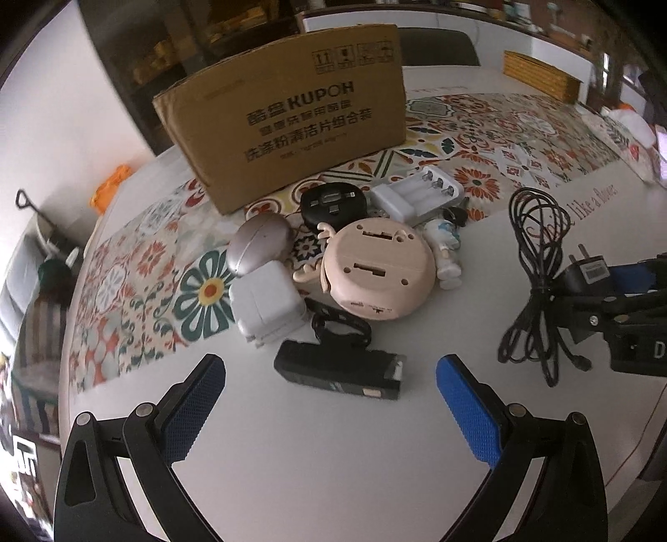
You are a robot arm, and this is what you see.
Q1. Turn the photo upside down with a half-turn. Is the pink round gadget then to the right or left of the white charger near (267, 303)?
A1. Left.

Q2. If the white charger were exchanged with the pink round gadget, would the white charger have to travel leftward in the camera's view?
A2. No.

